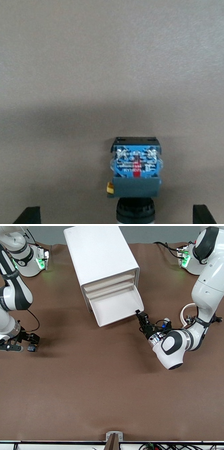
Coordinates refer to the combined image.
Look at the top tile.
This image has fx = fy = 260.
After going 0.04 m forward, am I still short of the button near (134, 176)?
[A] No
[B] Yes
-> [A] No
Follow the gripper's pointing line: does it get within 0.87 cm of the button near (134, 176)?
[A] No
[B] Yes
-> [A] No
